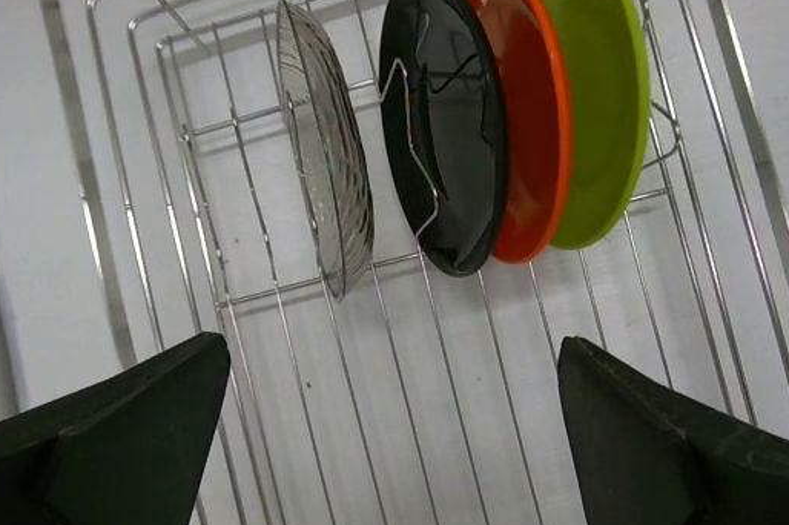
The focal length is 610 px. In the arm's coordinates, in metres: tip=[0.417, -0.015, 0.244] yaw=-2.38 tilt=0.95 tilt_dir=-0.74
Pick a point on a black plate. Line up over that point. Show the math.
Black plate: pixel (430, 31)
Spot straight below the gripper: (437, 330)
Gap right in the image ≈ 0.003 m
Gap up in the image ≈ 0.137 m
Image right, in the arm's axes = (cos(yaw), sin(yaw)) = (cos(-2.38), sin(-2.38)) = (-0.724, -0.690)
Image up, in the arm's axes = (-sin(yaw), cos(yaw)) = (0.690, -0.724)
Move = gap right × image right + gap up × image up = 0.003 × (-0.724, -0.690) + 0.137 × (0.690, -0.724) = (0.092, -0.101) m
Target = tip + move = (0.417, -0.015) + (0.092, -0.101) = (0.509, -0.116) m
Length of the move = √(0.092² + (-0.101)²) = 0.137 m
Lined up already (within 0.02 m)? 0.137 ≥ 0.02, so no
